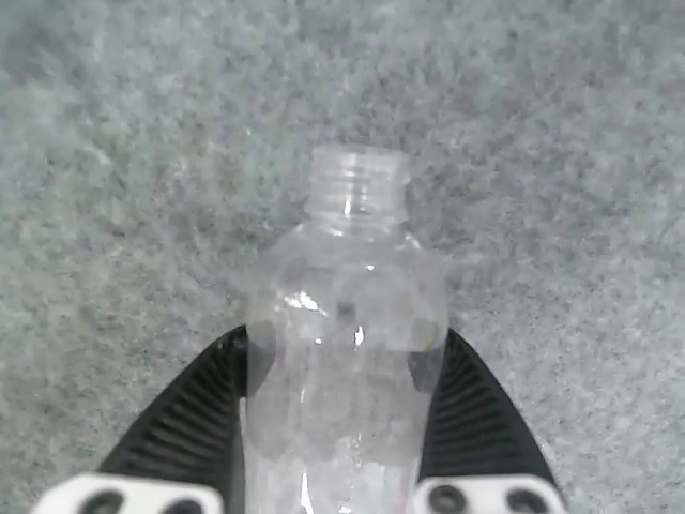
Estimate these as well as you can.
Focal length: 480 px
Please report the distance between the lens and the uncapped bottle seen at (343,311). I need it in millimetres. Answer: about 121 millimetres
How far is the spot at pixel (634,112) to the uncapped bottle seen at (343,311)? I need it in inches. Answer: about 3.6 inches
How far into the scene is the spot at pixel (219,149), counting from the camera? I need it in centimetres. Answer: about 11.8 centimetres
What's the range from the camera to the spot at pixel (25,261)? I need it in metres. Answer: about 0.122 metres
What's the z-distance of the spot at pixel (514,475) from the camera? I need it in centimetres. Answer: about 8.0 centimetres
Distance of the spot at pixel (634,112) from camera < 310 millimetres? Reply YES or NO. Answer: YES
